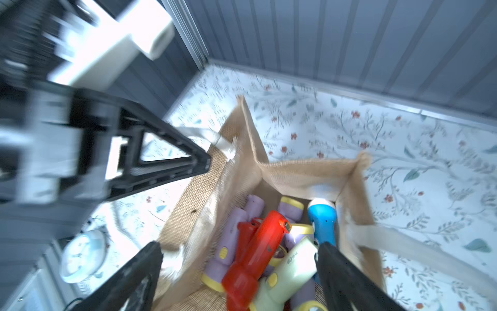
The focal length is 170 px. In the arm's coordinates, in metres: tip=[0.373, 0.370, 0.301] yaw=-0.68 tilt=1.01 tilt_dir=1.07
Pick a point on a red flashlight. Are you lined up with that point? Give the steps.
Red flashlight: pixel (258, 250)
Spot straight below the gripper: (277, 257)
Gap right in the image ≈ -0.020 m
Gap up in the image ≈ 0.007 m
Image right, in the arm's axes = (cos(yaw), sin(yaw)) = (cos(-0.68), sin(-0.68)) = (0.778, -0.629)
Image up, in the arm's axes = (-sin(yaw), cos(yaw)) = (0.629, 0.778)
Move = gap right · image right + gap up · image up = -0.020 · (0.778, -0.629) + 0.007 · (0.629, 0.778) = (-0.011, 0.018) m
Target = tip + move = (0.373, 0.370) + (-0.011, 0.018) = (0.362, 0.388) m
Length of the move = √((-0.011)² + 0.018²) = 0.021 m
Lined up (within 0.02 m)? 0.021 ≥ 0.02, so no
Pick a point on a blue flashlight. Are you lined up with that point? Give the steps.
Blue flashlight: pixel (322, 221)
Spot straight below the gripper: (277, 257)
Gap right in the image ≈ 0.073 m
Gap up in the image ≈ 0.048 m
Image right, in the arm's axes = (cos(yaw), sin(yaw)) = (cos(-0.68), sin(-0.68)) = (0.778, -0.629)
Image up, in the arm's axes = (-sin(yaw), cos(yaw)) = (0.629, 0.778)
Move = gap right · image right + gap up · image up = 0.073 · (0.778, -0.629) + 0.048 · (0.629, 0.778) = (0.087, -0.009) m
Target = tip + move = (0.373, 0.370) + (0.087, -0.009) = (0.460, 0.361) m
Length of the move = √(0.087² + (-0.009)²) = 0.087 m
Lined up (within 0.02 m)? 0.087 ≥ 0.02, so no
